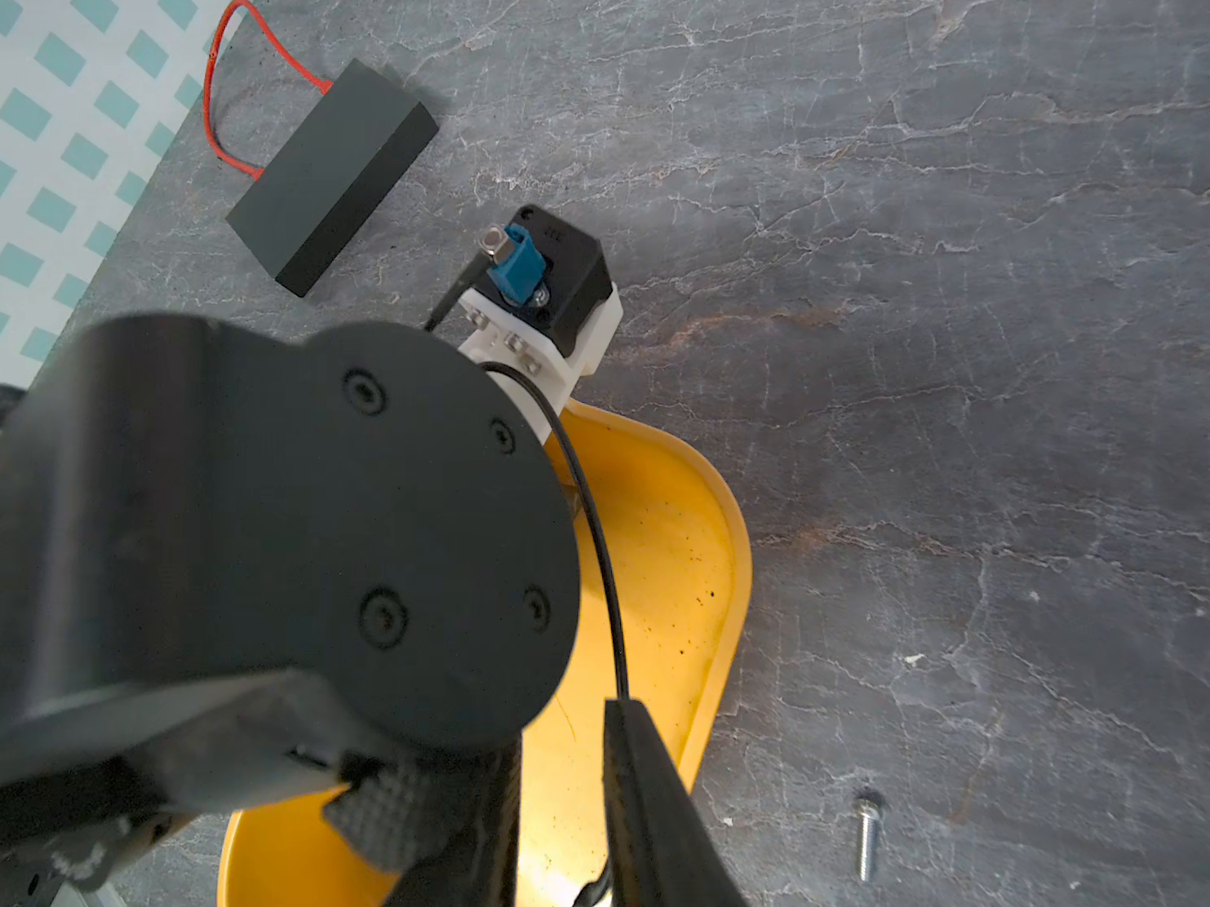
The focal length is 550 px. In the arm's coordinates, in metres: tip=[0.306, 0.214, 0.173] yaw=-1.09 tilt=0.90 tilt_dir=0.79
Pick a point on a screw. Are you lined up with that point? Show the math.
Screw: pixel (870, 808)
Spot straight below the gripper: (696, 705)
Error right in the picture ≈ 0.060 m
Error up in the picture ≈ -0.031 m
Picture right, in the arm's axes = (cos(yaw), sin(yaw)) = (cos(-1.09), sin(-1.09)) = (0.462, -0.887)
Picture up, in the arm's axes = (-sin(yaw), cos(yaw)) = (0.887, 0.462)
Move = error right × picture right + error up × picture up = 0.060 × (0.462, -0.887) + (-0.031) × (0.887, 0.462) = (0.000, -0.068) m
Target = tip + move = (0.306, 0.214) + (0.000, -0.068) = (0.306, 0.146) m
Distance to move = √(0.000² + (-0.068)²) = 0.068 m
Lined up (within 0.02 m)? 0.068 ≥ 0.02, so no
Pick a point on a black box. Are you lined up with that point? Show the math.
Black box: pixel (370, 125)
Spot straight below the gripper: (696, 705)
Error right in the picture ≈ -0.203 m
Error up in the picture ≈ 0.359 m
Picture right, in the arm's axes = (cos(yaw), sin(yaw)) = (cos(-1.09), sin(-1.09)) = (0.462, -0.887)
Picture up, in the arm's axes = (-sin(yaw), cos(yaw)) = (0.887, 0.462)
Move = error right × picture right + error up × picture up = -0.203 × (0.462, -0.887) + 0.359 × (0.887, 0.462) = (0.225, 0.346) m
Target = tip + move = (0.306, 0.214) + (0.225, 0.346) = (0.531, 0.560) m
Distance to move = √(0.225² + 0.346²) = 0.413 m
Lined up (within 0.02 m)? 0.413 ≥ 0.02, so no
